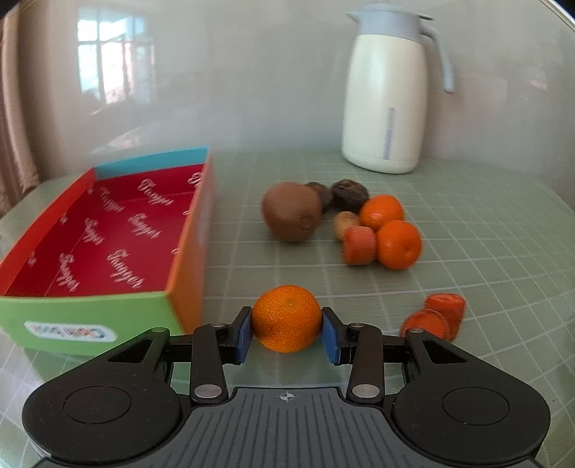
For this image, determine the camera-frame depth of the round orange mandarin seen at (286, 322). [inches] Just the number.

4.9

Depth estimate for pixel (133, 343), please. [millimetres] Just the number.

80

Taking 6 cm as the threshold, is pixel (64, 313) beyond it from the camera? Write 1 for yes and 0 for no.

1

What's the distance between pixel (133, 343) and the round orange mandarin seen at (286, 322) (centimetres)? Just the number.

7.0

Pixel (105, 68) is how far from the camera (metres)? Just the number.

0.357

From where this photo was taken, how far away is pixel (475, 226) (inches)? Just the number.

10.4

